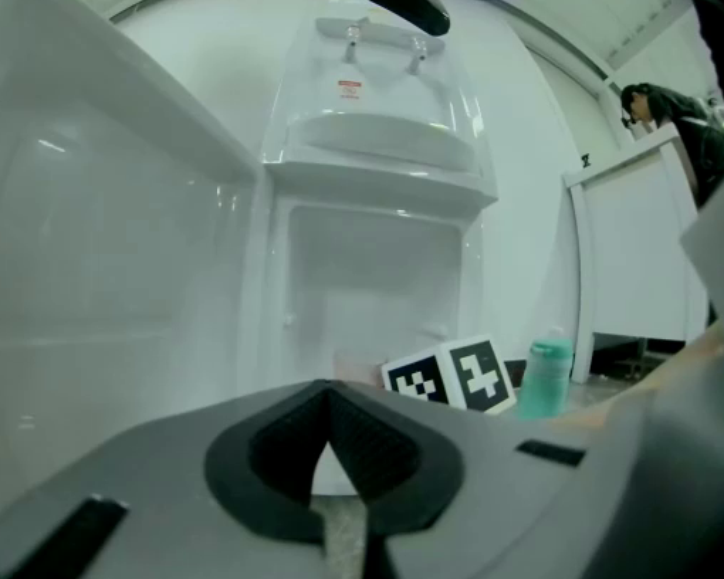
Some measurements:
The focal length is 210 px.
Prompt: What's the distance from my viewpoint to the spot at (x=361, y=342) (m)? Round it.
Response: approx. 0.41 m

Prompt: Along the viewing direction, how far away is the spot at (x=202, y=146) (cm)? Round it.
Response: approx. 12 cm

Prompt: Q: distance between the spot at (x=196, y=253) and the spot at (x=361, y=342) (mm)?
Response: approx. 321 mm

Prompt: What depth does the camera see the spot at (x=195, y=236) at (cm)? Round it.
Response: approx. 15 cm

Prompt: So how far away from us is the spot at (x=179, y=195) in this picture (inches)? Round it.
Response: approx. 5 in

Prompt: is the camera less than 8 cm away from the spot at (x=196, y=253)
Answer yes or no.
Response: no

